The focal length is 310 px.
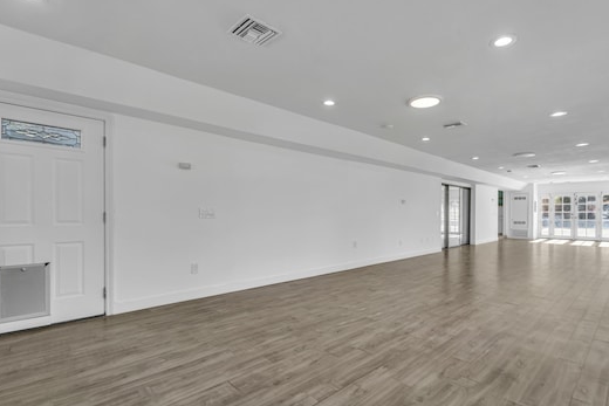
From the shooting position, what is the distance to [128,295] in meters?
3.84

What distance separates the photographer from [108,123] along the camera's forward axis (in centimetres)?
382

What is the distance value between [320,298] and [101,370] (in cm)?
252

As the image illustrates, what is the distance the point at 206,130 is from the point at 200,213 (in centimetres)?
113

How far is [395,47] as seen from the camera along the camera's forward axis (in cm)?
283

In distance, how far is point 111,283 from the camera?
3751 mm

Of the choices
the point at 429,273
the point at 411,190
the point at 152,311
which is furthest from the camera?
the point at 411,190

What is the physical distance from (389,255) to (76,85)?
644cm

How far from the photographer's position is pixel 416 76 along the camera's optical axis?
3.39 m

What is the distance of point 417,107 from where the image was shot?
4268 mm

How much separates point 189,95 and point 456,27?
293cm

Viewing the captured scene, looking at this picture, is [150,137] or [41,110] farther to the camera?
[150,137]

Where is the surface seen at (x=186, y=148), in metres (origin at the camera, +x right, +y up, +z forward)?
(-1.54, 0.72, 4.33)

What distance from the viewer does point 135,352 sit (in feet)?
9.00

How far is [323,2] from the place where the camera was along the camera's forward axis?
2297mm

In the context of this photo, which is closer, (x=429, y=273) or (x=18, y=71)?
(x=18, y=71)

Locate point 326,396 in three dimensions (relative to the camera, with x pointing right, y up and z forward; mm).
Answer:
(150, -1267, 1985)

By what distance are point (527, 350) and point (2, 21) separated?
521cm

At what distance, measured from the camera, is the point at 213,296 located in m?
4.43

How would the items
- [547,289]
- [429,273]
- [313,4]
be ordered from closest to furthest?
[313,4] → [547,289] → [429,273]

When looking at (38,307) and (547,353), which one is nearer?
(547,353)

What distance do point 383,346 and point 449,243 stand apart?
27.4 ft

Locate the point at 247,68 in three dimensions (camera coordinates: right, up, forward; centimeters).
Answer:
(-57, 140, 340)
